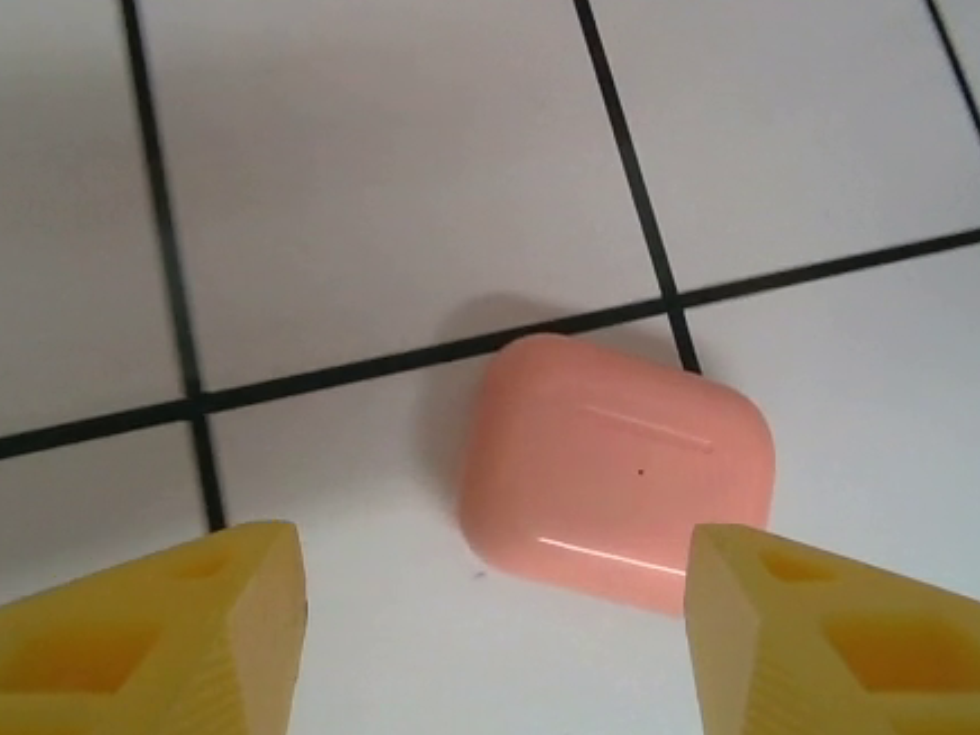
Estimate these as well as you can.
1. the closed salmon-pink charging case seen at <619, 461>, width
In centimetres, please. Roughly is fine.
About 6 cm
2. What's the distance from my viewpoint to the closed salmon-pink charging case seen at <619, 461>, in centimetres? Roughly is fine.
About 16 cm
